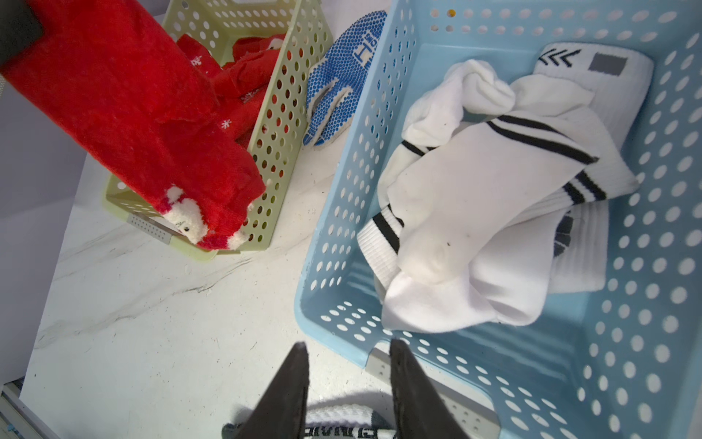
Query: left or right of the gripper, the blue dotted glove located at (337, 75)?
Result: left
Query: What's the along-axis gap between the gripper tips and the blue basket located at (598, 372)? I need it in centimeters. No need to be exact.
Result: ~4 cm
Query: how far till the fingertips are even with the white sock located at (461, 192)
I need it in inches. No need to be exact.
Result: ~4 in
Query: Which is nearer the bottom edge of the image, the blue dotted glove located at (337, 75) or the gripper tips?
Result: the gripper tips
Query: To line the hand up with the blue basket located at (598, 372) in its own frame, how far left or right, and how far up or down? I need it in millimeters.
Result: 166 mm right / 72 mm down
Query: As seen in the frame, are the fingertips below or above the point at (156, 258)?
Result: below
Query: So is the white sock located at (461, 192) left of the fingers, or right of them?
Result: right
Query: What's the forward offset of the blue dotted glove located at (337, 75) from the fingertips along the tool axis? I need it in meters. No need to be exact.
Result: ~0.27 m
